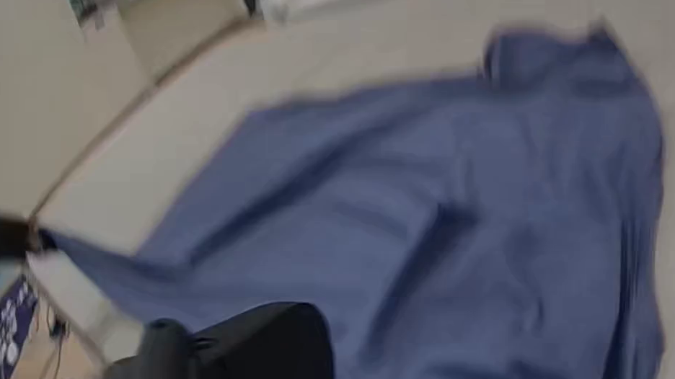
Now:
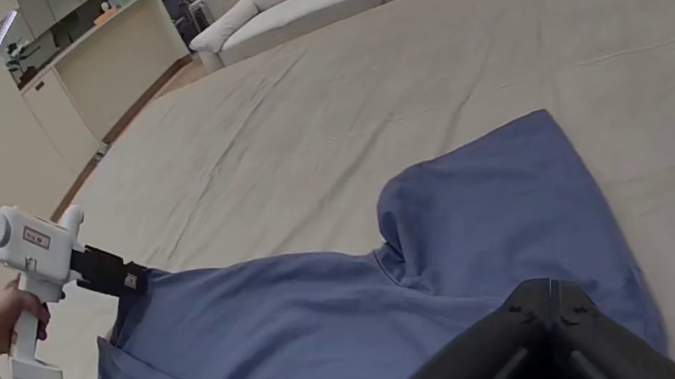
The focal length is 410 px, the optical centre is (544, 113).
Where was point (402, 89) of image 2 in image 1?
[469, 35]
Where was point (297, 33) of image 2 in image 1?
[361, 4]
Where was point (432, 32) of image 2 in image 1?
out of view
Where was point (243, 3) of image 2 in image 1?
out of view
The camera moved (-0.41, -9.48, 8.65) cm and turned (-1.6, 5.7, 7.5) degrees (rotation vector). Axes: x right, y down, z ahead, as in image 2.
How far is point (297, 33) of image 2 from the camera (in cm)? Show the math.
Match in image 1: (361, 4)
Lens distortion: too large to triangulate
Depth ≈ 192.6 cm
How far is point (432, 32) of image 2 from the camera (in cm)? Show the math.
Match in image 1: out of view, so can't triangulate
Depth ≈ 74.3 cm
